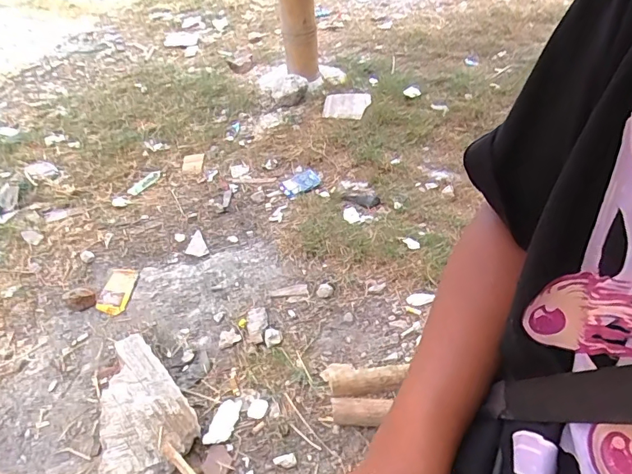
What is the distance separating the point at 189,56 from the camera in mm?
1756

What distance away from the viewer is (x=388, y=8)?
6.643 ft

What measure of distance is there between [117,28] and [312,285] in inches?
60.89

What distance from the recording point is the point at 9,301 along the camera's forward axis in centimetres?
92.7

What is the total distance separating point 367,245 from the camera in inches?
39.10

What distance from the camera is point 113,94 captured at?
5.080ft

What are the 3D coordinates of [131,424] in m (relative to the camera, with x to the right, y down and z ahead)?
(-0.270, 0.275, 0.658)

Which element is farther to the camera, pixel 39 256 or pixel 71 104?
pixel 71 104

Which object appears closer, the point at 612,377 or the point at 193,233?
the point at 612,377

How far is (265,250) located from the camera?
3.314 ft

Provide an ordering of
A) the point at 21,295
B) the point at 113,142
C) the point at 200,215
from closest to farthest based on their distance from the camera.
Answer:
the point at 21,295 < the point at 200,215 < the point at 113,142

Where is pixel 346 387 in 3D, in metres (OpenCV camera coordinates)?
(0.048, 0.236, 0.705)

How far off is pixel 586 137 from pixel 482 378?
172mm

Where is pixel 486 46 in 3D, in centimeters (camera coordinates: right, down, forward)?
(64.2, -71.6, 169.6)

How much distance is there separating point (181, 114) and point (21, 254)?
0.628 m

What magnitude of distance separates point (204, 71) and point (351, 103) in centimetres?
60.9

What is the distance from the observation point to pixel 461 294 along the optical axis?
327mm

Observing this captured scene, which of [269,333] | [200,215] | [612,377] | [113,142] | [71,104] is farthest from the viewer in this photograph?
[71,104]

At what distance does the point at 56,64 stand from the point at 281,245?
1277mm

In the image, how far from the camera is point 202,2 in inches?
80.01

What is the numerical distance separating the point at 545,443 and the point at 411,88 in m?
1.388

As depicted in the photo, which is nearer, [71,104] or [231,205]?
[231,205]

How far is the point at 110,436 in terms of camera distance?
2.105 feet
